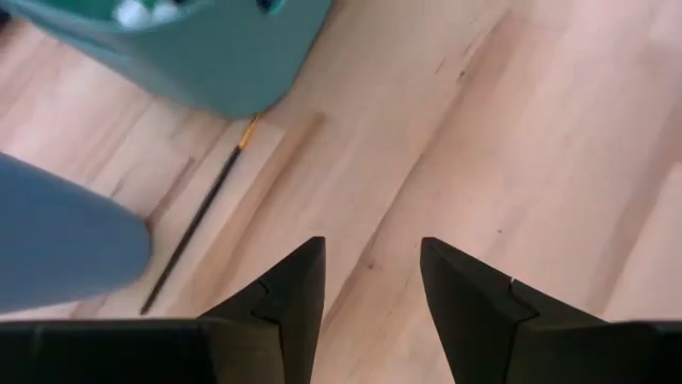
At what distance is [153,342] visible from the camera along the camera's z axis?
35 mm

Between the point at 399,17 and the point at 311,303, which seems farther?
the point at 399,17

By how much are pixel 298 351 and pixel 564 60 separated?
0.265m

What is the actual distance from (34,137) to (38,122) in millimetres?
13

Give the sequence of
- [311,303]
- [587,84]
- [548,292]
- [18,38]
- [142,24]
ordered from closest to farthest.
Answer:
1. [311,303]
2. [142,24]
3. [548,292]
4. [587,84]
5. [18,38]

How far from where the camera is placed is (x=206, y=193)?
246mm

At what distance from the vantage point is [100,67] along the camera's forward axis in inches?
11.23

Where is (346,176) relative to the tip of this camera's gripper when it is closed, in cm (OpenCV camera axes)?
(-0.8, -3.2, 12.7)

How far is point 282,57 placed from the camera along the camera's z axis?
0.219 meters

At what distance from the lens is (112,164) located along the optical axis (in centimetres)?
26.1

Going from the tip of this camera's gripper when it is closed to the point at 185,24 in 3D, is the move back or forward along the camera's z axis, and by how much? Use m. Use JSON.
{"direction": "forward", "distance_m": 0.035}

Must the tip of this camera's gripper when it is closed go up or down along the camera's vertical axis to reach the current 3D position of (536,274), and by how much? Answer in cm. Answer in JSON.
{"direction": "down", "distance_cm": 2.9}

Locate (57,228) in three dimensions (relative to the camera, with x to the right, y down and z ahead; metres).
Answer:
(-0.135, 0.016, 0.161)

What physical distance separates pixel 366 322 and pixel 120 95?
0.258 metres

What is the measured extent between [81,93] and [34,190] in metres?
0.170

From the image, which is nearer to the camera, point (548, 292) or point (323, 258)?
point (323, 258)

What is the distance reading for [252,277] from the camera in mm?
228

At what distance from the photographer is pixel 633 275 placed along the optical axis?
0.201 metres

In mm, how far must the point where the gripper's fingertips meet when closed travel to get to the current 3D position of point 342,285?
117

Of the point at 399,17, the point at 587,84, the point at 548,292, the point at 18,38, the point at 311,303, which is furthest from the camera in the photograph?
the point at 18,38

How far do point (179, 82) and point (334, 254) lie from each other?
0.139 meters

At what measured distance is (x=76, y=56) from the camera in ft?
0.956

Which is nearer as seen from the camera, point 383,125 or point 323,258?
point 323,258

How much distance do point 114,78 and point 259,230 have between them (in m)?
0.184

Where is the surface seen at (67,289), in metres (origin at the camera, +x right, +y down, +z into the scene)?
(-0.146, 0.050, 0.181)

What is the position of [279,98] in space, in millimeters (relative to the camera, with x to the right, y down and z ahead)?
(-48, -72, 257)

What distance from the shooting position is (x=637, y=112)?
0.733 feet
